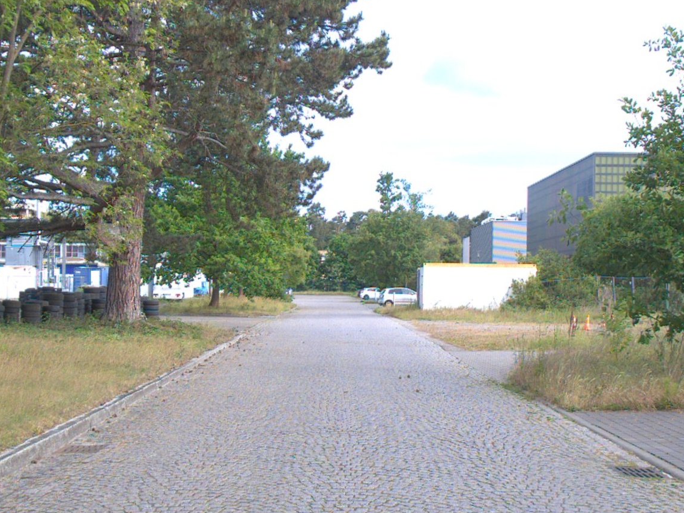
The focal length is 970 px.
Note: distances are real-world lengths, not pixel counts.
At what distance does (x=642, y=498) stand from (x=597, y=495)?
354 millimetres

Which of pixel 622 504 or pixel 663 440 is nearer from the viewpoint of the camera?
pixel 622 504

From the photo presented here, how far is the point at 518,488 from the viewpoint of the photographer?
7818mm

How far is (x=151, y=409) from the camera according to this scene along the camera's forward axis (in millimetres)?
13281

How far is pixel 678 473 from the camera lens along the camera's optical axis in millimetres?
9155

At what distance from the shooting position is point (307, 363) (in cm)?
2042

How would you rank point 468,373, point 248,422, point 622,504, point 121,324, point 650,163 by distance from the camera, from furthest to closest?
point 121,324
point 468,373
point 650,163
point 248,422
point 622,504

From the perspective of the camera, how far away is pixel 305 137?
2828cm

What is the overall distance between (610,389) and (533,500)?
272 inches

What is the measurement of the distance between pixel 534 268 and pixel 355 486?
1817 inches

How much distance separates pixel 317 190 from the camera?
3245 cm

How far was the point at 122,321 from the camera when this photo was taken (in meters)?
27.3

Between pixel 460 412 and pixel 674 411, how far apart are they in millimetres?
3068

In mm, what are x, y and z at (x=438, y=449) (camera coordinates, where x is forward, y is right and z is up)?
(9859, 977, -1871)

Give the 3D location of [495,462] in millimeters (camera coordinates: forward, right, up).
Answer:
(9207, 1457, -1864)

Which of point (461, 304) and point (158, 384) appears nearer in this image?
point (158, 384)

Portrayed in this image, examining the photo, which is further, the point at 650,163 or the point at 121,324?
the point at 121,324

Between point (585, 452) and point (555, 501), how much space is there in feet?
9.67

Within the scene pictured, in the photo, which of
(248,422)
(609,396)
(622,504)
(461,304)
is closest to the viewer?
(622,504)

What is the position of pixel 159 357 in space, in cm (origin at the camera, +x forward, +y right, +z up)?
(1854, -351, -186)

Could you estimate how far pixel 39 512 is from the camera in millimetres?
6840

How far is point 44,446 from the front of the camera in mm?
9441

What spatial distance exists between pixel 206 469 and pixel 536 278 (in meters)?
45.3
